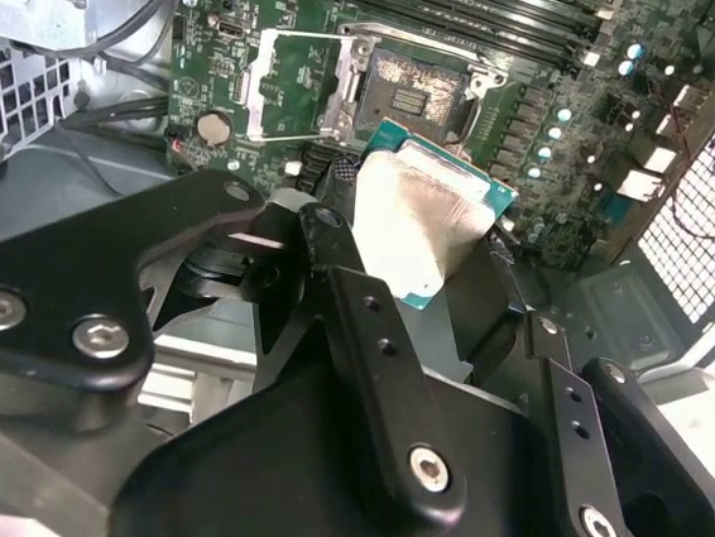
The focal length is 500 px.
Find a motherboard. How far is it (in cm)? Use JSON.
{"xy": [527, 60], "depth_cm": 29.1}
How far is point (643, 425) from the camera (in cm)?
9.7
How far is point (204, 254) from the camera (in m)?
0.100
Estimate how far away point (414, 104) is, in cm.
30.6
